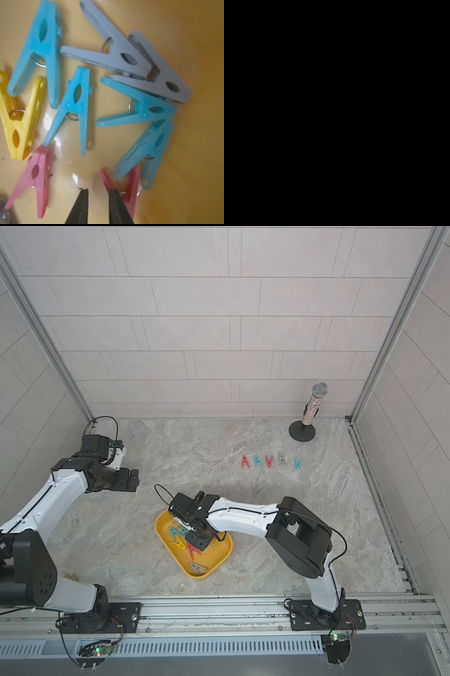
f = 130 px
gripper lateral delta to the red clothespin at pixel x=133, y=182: 28mm right
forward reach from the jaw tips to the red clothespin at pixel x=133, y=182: 10mm
